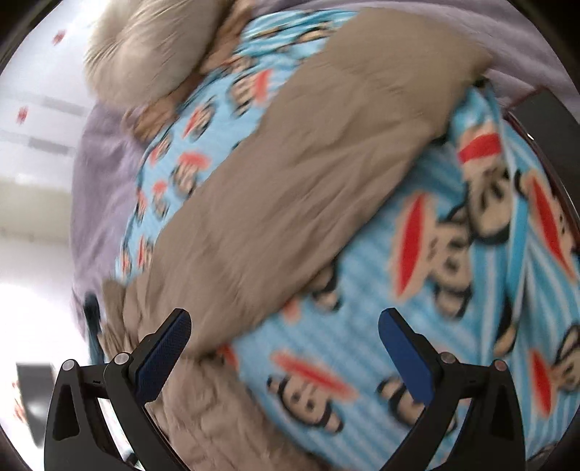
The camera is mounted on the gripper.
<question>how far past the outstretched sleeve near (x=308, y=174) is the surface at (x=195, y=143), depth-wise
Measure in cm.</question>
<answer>11.1 centimeters</answer>
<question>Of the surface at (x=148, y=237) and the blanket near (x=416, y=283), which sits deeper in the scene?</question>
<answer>The surface at (x=148, y=237)</answer>
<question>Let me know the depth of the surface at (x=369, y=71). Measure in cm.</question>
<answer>12.6 centimeters</answer>
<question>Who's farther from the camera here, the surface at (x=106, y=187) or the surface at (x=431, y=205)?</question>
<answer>The surface at (x=106, y=187)</answer>
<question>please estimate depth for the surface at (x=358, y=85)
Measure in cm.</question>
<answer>13.2 centimeters</answer>
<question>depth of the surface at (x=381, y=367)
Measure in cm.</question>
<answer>12.4 centimeters</answer>
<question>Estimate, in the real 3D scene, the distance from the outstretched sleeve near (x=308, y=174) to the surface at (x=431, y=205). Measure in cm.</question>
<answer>8.7 centimeters</answer>
